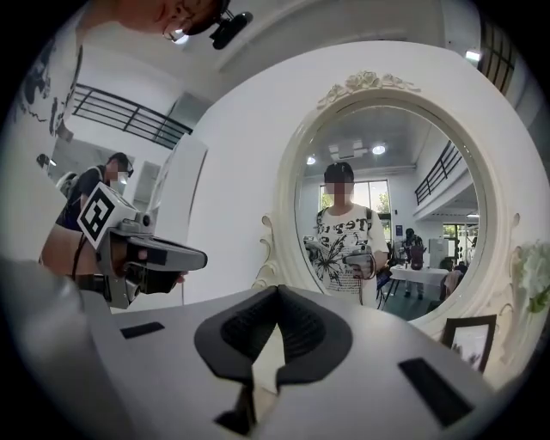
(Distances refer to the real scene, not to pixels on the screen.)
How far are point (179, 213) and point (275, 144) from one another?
96.8 centimetres

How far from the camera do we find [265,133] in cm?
52.6

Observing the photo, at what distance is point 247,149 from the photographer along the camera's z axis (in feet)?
1.955

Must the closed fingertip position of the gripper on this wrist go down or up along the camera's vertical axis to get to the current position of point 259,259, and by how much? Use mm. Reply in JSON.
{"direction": "down", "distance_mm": 81}

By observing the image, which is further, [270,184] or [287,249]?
[270,184]

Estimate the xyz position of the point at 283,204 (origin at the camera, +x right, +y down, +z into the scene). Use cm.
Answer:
(1.8, -3.6, 32.2)

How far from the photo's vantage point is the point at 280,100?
1.700 feet

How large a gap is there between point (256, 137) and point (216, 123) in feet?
3.586

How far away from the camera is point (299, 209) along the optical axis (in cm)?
33.0

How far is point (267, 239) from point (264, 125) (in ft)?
1.843

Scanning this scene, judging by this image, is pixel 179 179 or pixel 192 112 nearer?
pixel 179 179

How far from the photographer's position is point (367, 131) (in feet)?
0.915

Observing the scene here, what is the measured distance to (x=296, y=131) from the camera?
0.345 metres

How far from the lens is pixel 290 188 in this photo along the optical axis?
1.074 ft

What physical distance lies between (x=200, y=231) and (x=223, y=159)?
49.8cm

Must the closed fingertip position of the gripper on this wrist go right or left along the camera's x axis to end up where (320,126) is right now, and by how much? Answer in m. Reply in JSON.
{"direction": "right", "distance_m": 0.141}

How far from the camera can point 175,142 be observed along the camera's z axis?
2.657 metres

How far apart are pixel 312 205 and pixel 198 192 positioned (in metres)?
0.978

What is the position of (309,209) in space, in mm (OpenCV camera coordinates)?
(86, -26, 323)

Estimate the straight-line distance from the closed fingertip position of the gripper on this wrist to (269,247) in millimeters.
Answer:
229

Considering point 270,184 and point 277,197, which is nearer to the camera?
point 277,197

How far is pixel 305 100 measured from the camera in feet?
1.342

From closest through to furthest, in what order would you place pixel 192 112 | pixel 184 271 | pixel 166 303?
pixel 184 271, pixel 166 303, pixel 192 112

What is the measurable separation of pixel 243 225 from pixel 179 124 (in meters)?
4.253

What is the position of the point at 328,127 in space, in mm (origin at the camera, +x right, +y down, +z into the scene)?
(159, -278, 329)

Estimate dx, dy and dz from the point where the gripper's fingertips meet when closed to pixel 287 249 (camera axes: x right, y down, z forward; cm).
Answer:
(3.3, 1.6, 18.3)

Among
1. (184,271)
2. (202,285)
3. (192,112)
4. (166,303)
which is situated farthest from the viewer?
(192,112)
